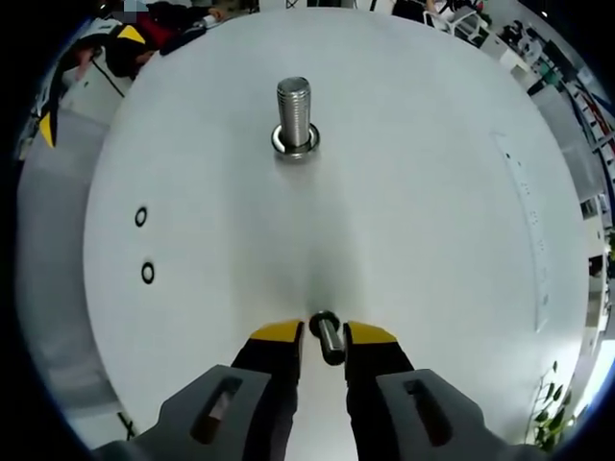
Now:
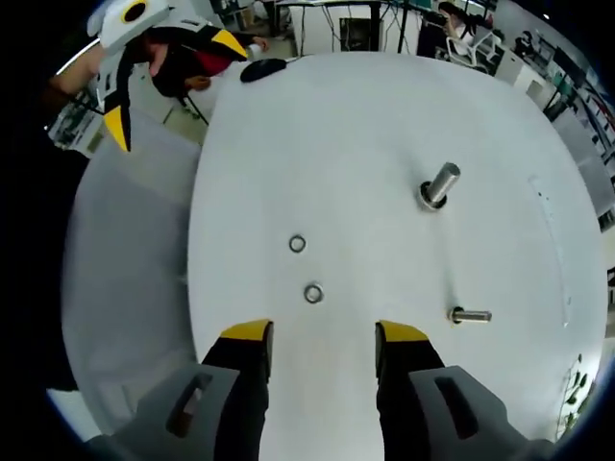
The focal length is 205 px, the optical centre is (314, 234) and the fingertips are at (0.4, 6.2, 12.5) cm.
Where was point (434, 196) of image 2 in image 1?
[296, 138]
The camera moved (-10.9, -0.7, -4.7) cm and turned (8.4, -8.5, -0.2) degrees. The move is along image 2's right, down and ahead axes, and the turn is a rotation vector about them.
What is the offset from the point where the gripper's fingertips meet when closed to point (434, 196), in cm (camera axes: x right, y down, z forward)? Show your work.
Match in image 1: (296, 138)
Lens distortion: too large to triangulate
Estimated depth ≈ 18.0 cm
Right of the camera ≈ 12.2 cm
Down from the camera ≈ -3.9 cm
Offset = (right, down, depth) - fingertips = (12.2, -3.9, 18.0) - (0.4, 6.2, 12.5) = (11.8, -10.1, 5.5) cm
Between the fingers? no
